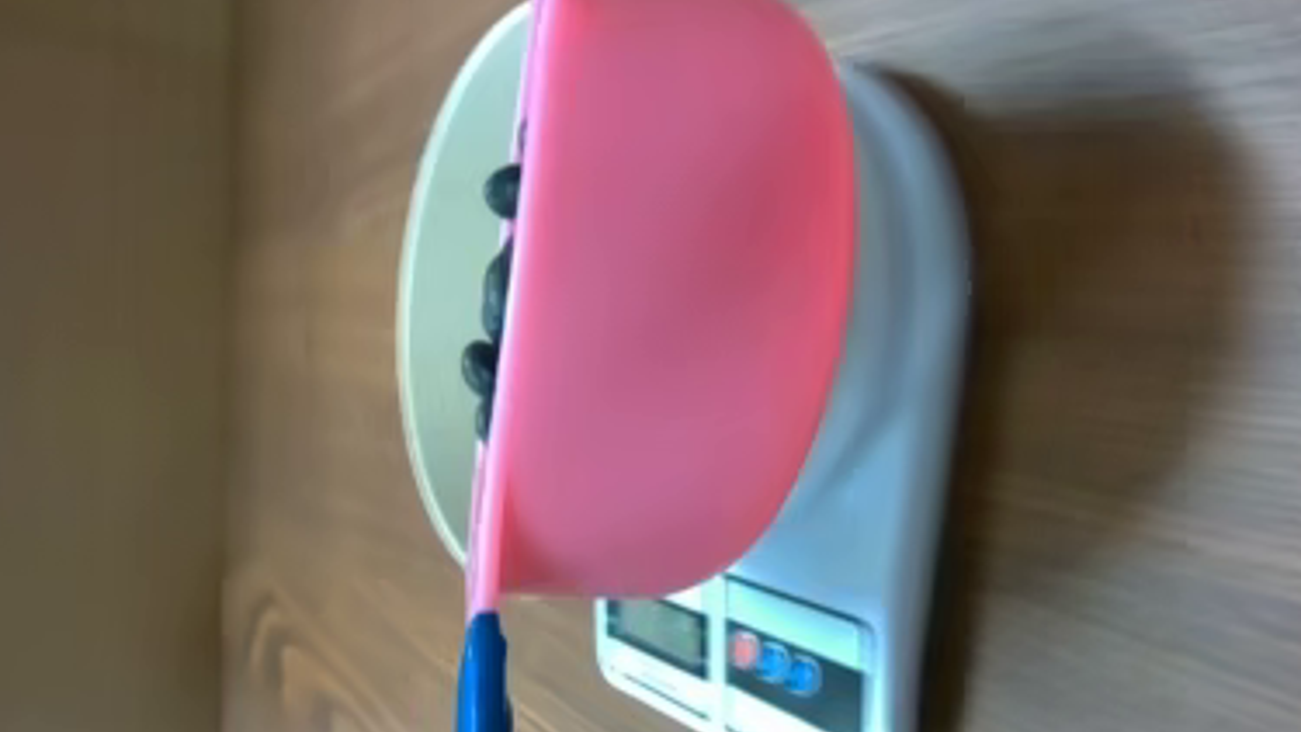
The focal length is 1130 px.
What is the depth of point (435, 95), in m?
0.615
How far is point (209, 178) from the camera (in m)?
1.006
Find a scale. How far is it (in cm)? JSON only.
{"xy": [771, 657], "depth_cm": 35.4}
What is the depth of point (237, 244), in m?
0.997
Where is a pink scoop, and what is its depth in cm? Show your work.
Position in the image: (685, 223)
Endpoints: (511, 273), (845, 312)
Span in pixels = √((845 − 511)² + (312 − 273)²) = 336 px
Physical span ≈ 5.7 cm
Distance = focal length × physical span / span in pixels = 1130 × 5.7 / 336 = 19.2 cm
